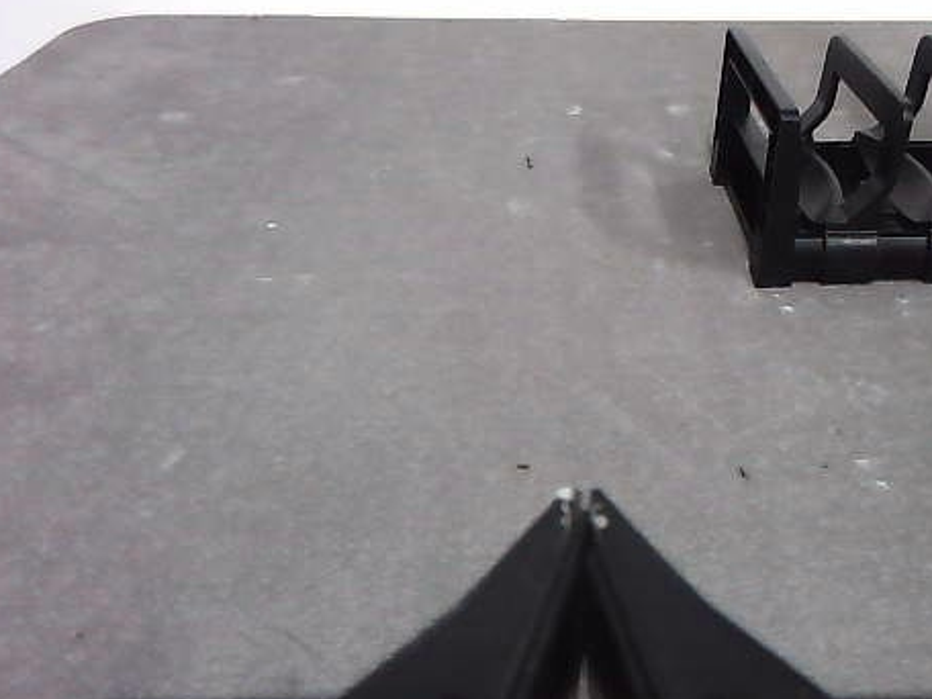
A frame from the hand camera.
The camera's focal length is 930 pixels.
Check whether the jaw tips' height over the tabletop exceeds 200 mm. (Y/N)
N.

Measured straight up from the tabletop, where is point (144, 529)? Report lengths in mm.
0 mm.

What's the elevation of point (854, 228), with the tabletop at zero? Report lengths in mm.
18 mm.

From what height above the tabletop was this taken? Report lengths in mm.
207 mm.

